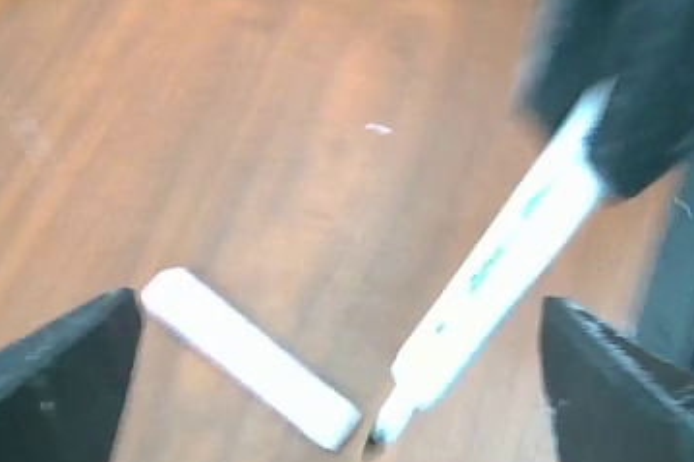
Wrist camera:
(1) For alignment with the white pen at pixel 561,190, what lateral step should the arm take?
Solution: right by 0.039 m
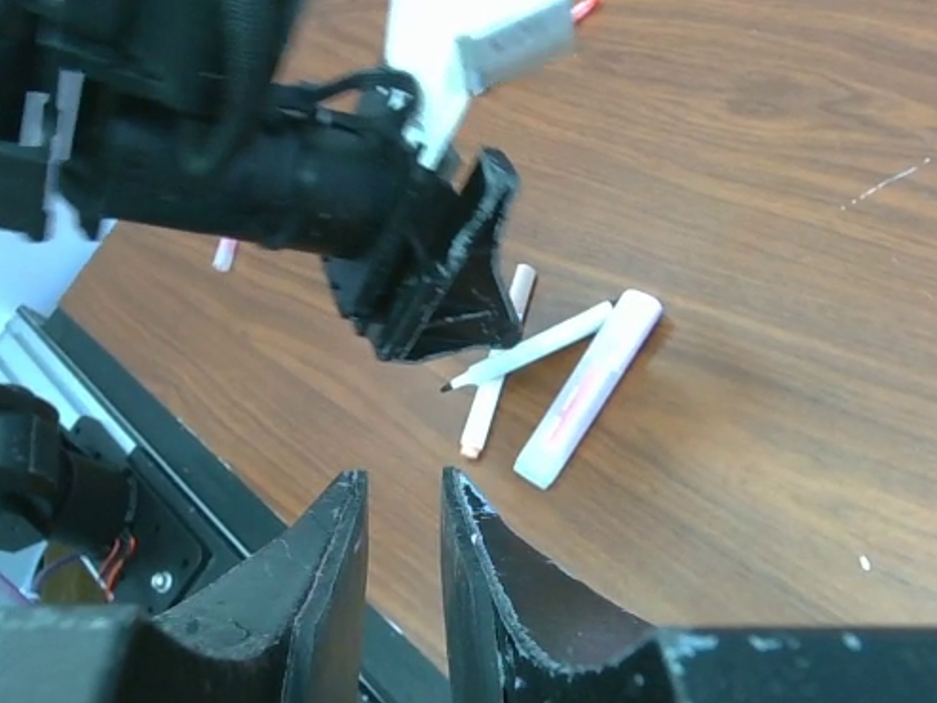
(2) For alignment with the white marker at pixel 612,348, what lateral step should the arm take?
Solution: right by 0.110 m
